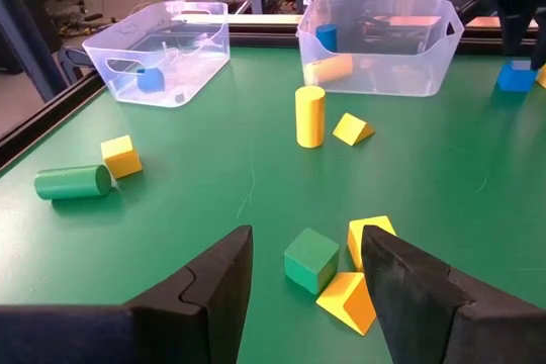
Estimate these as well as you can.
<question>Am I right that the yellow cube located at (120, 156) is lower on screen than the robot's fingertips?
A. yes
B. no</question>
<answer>B.</answer>
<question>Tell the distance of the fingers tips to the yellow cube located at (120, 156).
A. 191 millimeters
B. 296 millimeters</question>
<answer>B.</answer>
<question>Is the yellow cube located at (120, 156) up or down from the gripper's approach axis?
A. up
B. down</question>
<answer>B.</answer>
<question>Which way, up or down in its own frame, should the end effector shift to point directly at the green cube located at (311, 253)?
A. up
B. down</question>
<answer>B.</answer>
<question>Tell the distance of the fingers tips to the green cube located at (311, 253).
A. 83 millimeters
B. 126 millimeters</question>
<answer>B.</answer>
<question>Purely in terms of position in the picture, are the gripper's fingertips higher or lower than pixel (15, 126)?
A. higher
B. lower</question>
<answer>B.</answer>
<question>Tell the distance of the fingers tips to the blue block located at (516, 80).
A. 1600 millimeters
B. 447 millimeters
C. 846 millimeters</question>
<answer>B.</answer>
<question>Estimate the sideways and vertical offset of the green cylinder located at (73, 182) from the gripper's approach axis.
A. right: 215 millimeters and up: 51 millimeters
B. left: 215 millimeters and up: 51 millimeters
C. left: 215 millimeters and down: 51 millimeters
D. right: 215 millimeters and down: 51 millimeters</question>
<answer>C.</answer>
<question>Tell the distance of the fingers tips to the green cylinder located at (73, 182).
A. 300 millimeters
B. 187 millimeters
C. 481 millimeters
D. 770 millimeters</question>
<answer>A.</answer>
